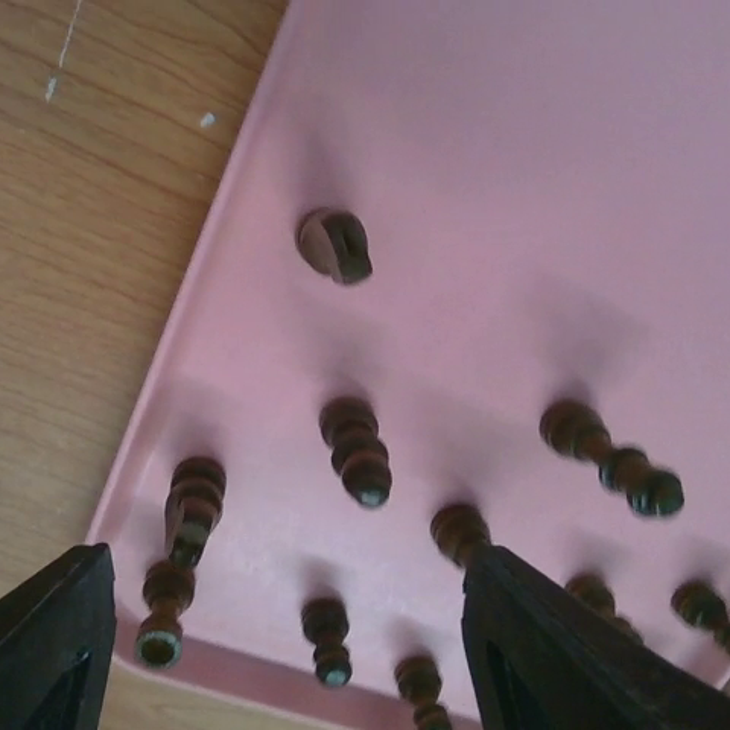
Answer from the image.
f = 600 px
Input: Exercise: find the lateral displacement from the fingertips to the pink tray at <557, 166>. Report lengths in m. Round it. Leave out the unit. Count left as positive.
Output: -0.07
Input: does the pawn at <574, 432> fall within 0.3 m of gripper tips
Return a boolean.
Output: true
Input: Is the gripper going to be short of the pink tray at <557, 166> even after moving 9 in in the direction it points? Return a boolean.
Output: false
